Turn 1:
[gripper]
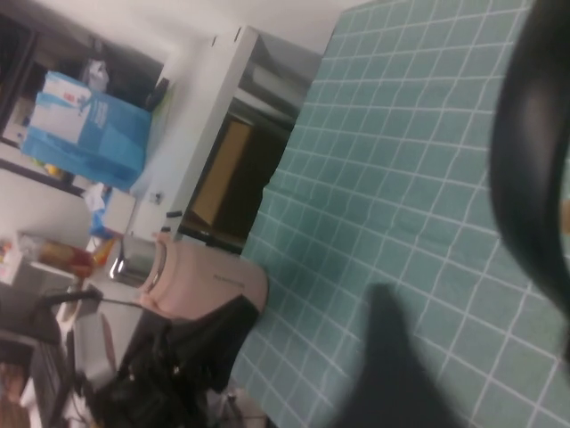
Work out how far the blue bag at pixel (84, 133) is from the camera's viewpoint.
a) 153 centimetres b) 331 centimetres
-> a
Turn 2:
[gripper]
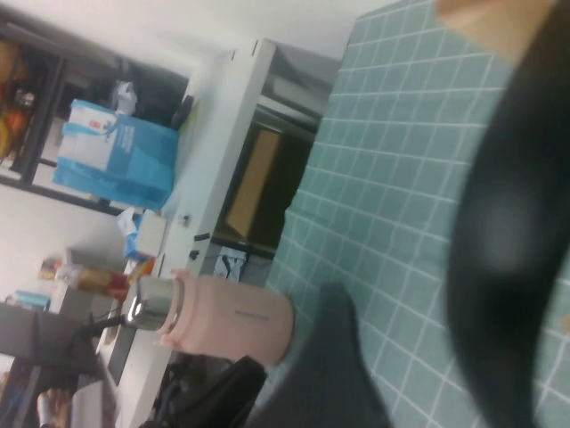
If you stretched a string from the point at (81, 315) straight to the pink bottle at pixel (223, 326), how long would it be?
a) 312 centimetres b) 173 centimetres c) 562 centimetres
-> a
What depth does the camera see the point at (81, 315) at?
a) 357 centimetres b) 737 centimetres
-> a
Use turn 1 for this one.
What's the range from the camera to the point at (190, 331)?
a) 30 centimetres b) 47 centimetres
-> b
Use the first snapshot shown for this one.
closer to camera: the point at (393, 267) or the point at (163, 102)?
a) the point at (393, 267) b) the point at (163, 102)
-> a
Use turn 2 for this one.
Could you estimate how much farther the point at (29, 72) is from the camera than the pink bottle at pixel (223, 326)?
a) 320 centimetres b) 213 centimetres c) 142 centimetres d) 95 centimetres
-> c
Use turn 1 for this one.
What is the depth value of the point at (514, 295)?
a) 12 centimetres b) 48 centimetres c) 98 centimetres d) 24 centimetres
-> b
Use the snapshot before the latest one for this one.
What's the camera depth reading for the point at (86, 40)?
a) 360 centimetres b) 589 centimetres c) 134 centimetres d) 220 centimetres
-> d
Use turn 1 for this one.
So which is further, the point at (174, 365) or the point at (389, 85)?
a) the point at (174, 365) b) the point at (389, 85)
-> b
